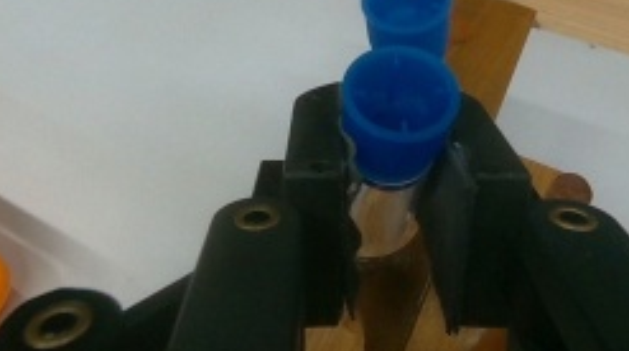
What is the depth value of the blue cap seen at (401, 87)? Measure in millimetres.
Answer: 87 millimetres
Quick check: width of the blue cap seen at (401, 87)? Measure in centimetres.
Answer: 1.7 centimetres
